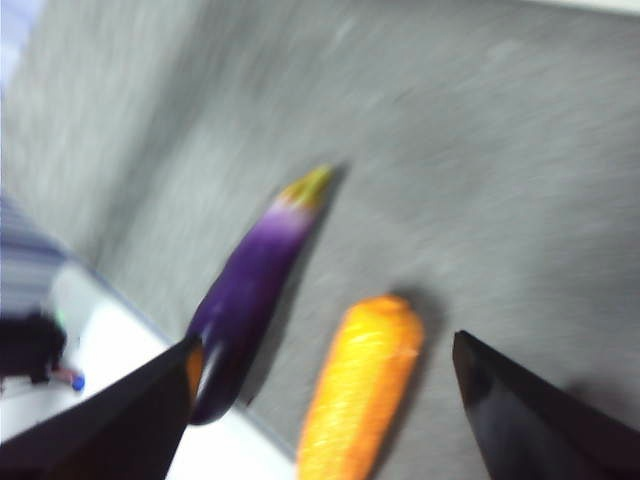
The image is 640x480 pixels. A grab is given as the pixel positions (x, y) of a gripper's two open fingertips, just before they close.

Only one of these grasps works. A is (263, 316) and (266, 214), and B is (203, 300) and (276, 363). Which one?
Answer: B

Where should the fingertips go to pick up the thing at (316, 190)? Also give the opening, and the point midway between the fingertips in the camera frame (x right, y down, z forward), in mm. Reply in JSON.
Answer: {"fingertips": [[228, 252], [305, 278]], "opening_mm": 77, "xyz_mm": [-47, 19, 336]}

